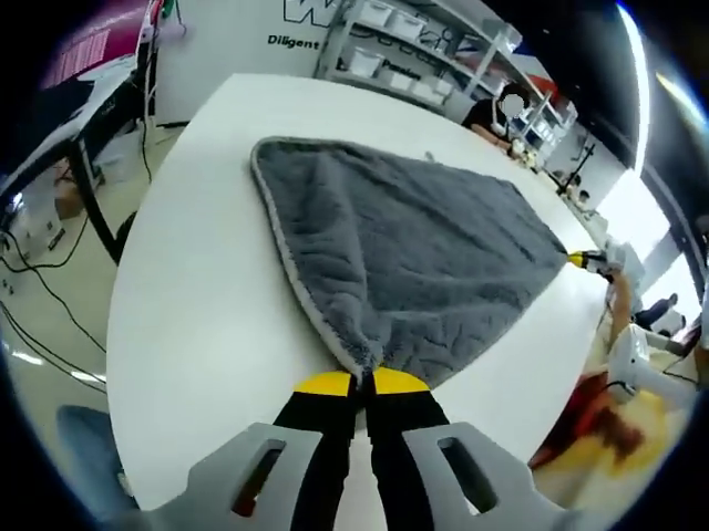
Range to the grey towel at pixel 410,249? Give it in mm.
207 millimetres
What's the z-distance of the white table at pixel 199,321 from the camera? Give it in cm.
12.3 centimetres
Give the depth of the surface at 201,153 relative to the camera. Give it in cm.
22.3 centimetres
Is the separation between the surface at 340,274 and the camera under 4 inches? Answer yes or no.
no
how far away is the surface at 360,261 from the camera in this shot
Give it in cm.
17.1 centimetres
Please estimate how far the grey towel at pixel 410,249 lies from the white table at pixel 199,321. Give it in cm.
17.8 centimetres
